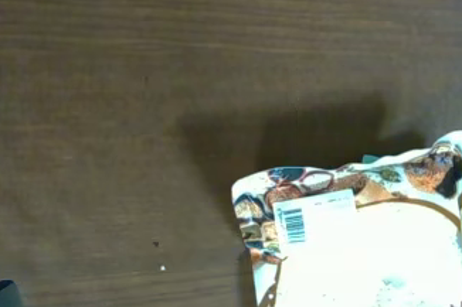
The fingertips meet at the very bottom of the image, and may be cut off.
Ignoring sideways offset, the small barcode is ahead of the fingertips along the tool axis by 16.0 cm.
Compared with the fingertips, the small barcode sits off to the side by 2.4 cm to the right.
